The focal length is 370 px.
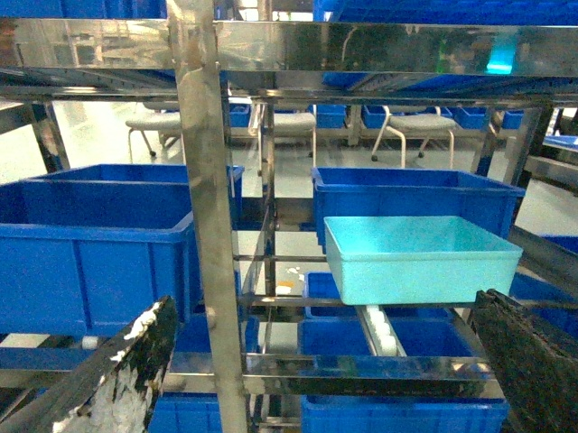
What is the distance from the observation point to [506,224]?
0.819 metres

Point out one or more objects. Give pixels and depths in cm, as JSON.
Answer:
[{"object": "steel post", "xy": [212, 253], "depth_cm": 40.0}]

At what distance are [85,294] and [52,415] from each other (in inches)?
20.54

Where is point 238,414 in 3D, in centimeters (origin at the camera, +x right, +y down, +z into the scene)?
(-8.5, 27.8, 53.0)

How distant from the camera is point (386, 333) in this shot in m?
0.610

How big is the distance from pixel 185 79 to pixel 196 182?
95 mm

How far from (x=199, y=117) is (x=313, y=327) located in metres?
0.832

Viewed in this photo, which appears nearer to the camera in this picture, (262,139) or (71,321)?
(71,321)

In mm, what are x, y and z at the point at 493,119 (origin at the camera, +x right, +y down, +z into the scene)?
(533, -286, 986)

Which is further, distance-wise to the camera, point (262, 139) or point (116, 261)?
point (262, 139)

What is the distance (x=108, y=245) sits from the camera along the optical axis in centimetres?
48.1

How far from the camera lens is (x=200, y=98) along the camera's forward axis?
12.49 inches

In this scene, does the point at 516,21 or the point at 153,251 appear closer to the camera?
the point at 516,21

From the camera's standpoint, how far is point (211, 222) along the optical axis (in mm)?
383

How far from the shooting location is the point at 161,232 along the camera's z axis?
479 mm

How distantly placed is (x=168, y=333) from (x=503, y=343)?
8.4cm

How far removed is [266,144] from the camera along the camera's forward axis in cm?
99.5

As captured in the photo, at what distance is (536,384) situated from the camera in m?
0.079
